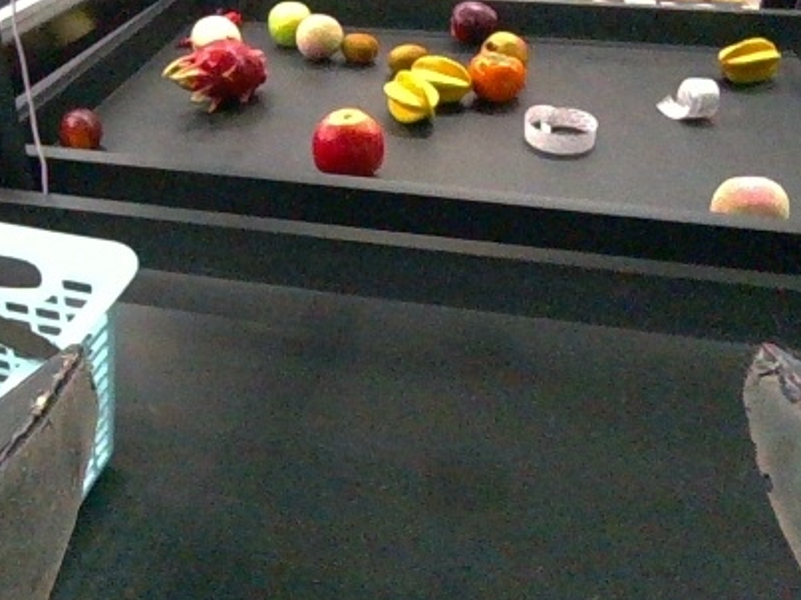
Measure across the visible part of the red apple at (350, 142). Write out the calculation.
True size ≈ 9.2 cm
Edge pixels: (313, 142), (384, 142)
Size in the image = 384 - 313 = 71 px
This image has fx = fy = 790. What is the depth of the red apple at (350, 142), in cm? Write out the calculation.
Distance from the camera = focal length · true size / size in the image = 790 · 9.2 / 71 = 102.4 cm
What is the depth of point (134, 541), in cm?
57.4
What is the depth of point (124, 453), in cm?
64.2
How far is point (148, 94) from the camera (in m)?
1.304
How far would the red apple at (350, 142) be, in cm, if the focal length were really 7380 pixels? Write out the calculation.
Distance from the camera = focal length · true size / size in the image = 7380 · 9.2 / 71 = 956.3 cm
